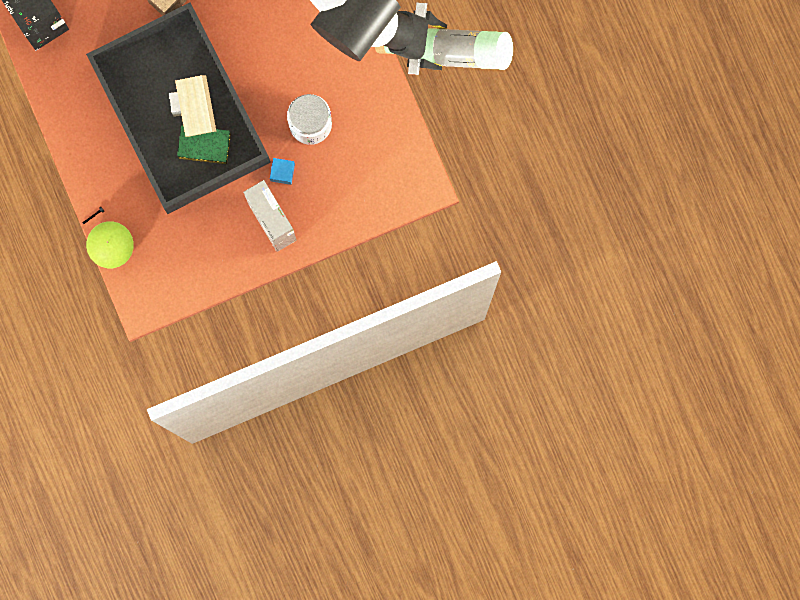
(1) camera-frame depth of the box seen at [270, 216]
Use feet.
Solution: It's 15.8 feet away.
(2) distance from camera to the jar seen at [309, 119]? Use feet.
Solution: About 16.1 feet.
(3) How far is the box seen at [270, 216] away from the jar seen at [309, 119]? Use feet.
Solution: Around 0.6 feet, point to point.
